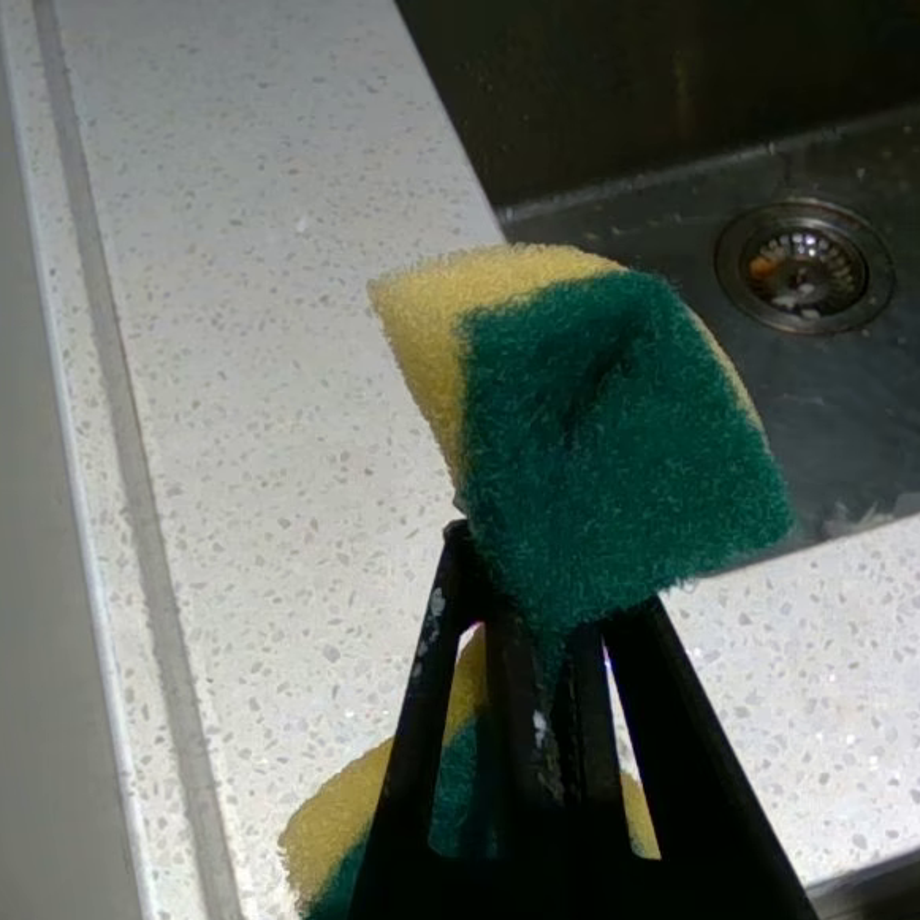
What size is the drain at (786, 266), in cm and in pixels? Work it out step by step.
True size: about 11.4 cm
Edge pixels: (716, 266), (890, 266)
Size in pixels = 890 - 716 = 174 px
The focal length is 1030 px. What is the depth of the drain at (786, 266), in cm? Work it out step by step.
Distance = focal length * true size / size in pixels = 1030 * 11.4 / 174 = 67.5 cm
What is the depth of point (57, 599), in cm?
26.7
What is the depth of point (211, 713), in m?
0.320
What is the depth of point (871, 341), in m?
0.649
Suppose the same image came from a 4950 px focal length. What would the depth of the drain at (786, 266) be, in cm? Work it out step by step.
Distance = focal length * true size / size in pixels = 4950 * 11.4 / 174 = 324.3 cm
